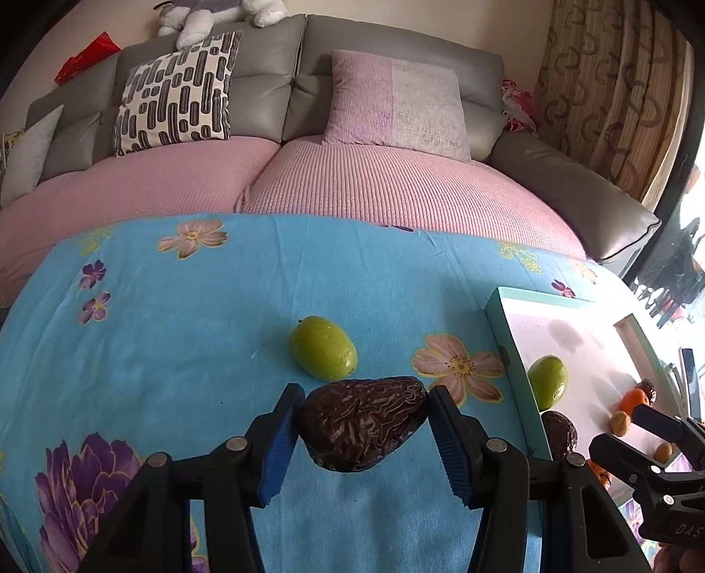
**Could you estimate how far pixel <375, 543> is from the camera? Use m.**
0.109 m.

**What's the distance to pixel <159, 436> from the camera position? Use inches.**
5.3 in.

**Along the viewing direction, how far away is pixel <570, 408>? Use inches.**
7.3 in.

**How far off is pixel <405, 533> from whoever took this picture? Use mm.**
114 mm.

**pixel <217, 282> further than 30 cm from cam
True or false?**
False.

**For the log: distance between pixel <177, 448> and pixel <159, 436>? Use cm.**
1.7 cm.

